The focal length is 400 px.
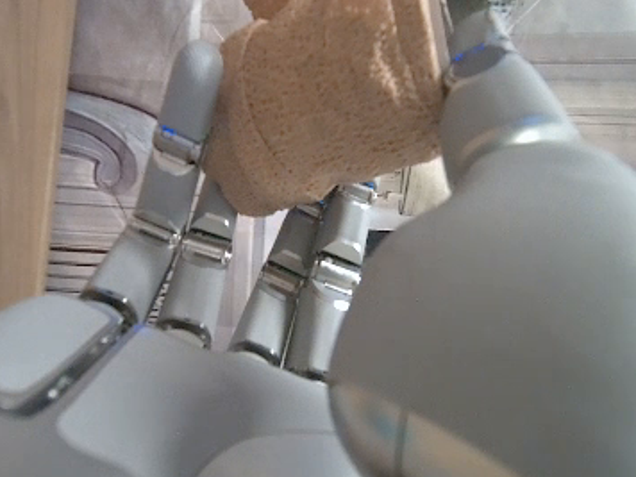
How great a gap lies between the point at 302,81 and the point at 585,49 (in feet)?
1.434

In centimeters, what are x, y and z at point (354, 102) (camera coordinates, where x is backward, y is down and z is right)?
(-10.0, -3.0, 0.8)

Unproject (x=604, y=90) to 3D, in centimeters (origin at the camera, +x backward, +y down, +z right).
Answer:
(-43.4, -13.3, 27.7)

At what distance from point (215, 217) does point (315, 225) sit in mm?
35

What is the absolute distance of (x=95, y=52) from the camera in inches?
15.76

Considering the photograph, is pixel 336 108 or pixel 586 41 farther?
pixel 586 41

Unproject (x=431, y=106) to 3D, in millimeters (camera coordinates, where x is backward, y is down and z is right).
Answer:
(-98, -28, 26)

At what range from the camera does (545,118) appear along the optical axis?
3.21 inches

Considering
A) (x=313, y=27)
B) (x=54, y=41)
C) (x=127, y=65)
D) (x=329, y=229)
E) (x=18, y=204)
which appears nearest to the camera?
(x=313, y=27)

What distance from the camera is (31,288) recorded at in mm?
347

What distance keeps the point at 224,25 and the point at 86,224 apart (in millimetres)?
240

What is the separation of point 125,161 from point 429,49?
0.387 meters

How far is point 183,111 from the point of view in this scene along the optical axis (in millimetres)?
107

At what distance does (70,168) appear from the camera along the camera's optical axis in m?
0.392

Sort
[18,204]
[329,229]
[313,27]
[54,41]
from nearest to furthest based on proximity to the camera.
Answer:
[313,27] → [329,229] → [18,204] → [54,41]

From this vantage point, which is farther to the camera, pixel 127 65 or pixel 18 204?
pixel 127 65

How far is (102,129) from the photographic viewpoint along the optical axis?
0.400 meters

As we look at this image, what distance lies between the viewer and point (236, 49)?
4.43 inches

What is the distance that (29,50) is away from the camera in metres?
0.318

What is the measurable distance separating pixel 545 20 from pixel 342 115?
0.424 metres

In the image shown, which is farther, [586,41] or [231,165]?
[586,41]

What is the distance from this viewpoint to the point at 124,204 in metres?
0.404

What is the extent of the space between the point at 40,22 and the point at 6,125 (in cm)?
9.7
